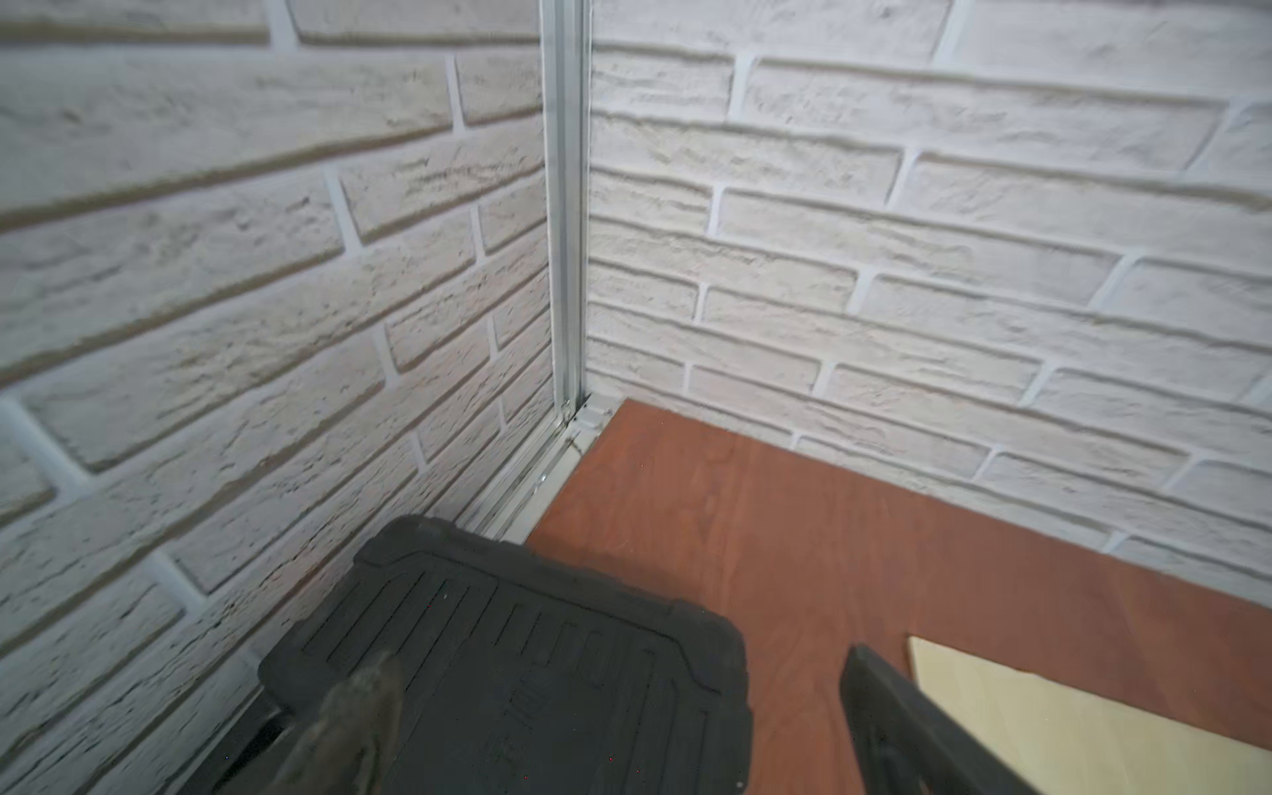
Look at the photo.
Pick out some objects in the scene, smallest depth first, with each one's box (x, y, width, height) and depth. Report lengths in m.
black plastic case: [260, 517, 492, 278], 0.265 m
light wooden board: [910, 637, 362, 158], 0.316 m

